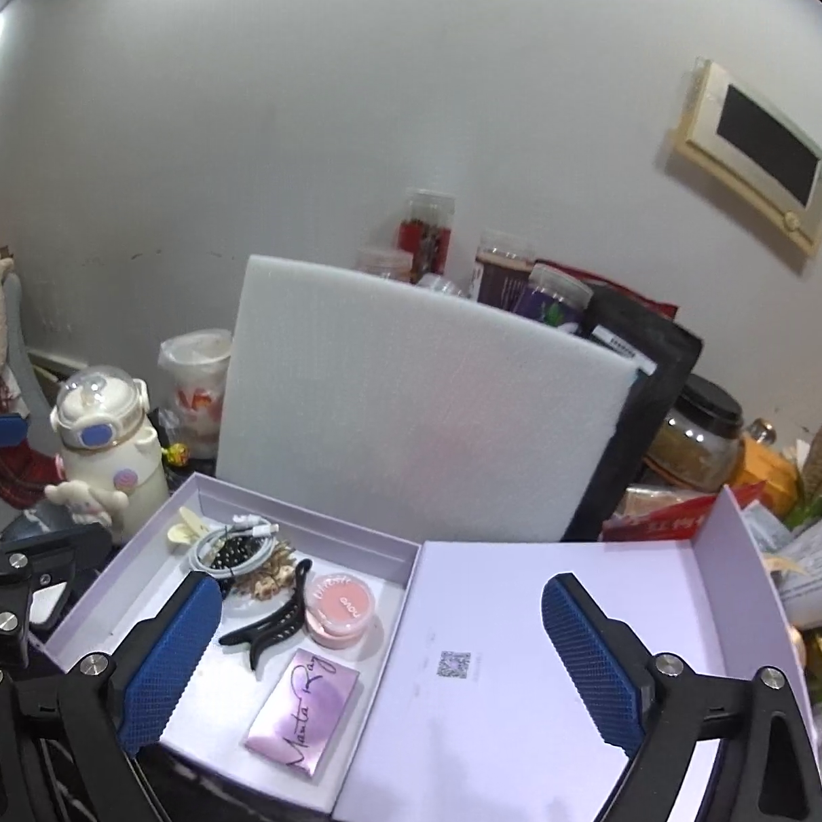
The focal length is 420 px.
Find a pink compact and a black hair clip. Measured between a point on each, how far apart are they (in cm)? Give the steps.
Pink compact: pixel (339, 603), depth ≈ 30.7 cm
Black hair clip: pixel (282, 624), depth ≈ 29.1 cm
Offset in the image plane ≈ 4.5 cm
Depth offset = 30.7 − 29.1 = 1.6 cm
Distance = √(offset in the image plane² + depth offset²) = √(4.5² + 1.6²) = 4.8 cm
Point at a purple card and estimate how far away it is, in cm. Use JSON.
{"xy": [294, 728], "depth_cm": 23.2}
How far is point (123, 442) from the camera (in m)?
0.295
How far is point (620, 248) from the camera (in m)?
0.380
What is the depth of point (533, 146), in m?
0.354
